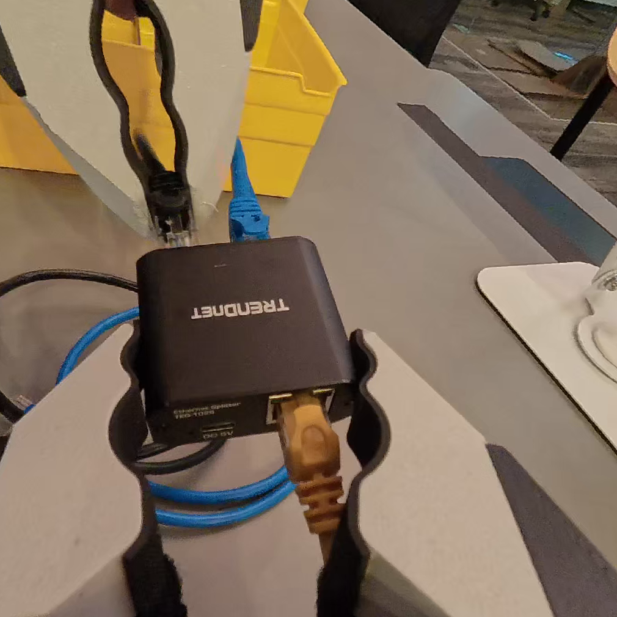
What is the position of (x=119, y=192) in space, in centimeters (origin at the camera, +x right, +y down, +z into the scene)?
(-6.1, -3.6, 15.6)

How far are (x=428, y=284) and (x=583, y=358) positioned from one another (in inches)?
5.04

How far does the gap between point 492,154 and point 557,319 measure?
0.314m

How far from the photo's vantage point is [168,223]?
157 millimetres

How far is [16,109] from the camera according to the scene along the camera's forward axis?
34.3 centimetres

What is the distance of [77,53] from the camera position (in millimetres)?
138

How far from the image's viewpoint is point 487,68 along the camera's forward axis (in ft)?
12.358

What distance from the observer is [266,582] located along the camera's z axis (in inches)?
8.21

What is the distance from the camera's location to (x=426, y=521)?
2.92 inches

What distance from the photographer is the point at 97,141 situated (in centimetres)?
14.8

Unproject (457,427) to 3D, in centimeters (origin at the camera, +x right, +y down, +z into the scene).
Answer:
(2.8, 2.4, 9.6)

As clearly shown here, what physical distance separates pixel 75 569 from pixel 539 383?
0.369 meters

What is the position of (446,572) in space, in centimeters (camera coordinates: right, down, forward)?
(1.9, 3.7, 6.6)

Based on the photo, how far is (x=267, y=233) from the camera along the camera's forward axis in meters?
0.158

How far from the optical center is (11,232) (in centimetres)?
32.4
